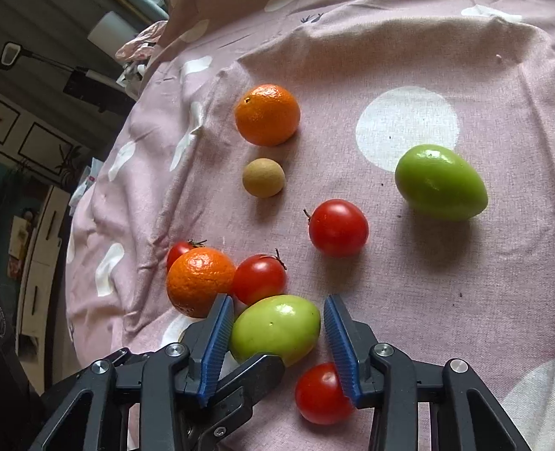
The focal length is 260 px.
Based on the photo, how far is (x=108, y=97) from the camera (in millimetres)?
997

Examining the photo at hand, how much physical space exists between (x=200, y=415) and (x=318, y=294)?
0.084 meters

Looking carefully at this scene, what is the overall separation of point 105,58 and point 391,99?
1.331m

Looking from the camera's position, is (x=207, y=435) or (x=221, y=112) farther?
(x=221, y=112)

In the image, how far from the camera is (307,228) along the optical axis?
152mm

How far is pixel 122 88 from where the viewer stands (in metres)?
1.019

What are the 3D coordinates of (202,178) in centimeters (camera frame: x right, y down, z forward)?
(-6.0, -3.7, 20.1)

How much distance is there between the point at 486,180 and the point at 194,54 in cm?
45.5

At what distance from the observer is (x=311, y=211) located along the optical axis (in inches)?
6.10

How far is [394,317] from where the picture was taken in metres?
0.108

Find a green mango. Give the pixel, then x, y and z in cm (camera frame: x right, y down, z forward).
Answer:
(275, 329), at (-0.1, 4.3, 10.3)

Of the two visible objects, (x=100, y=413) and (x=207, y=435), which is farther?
(x=207, y=435)

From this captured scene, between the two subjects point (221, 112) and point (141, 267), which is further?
point (221, 112)

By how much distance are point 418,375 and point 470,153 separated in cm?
11.8

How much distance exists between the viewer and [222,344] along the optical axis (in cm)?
9.4

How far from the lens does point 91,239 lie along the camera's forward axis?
1.003ft

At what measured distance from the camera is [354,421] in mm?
94

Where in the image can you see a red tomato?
(320, 392)

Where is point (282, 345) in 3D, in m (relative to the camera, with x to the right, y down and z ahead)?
(0.002, 0.050, 0.101)
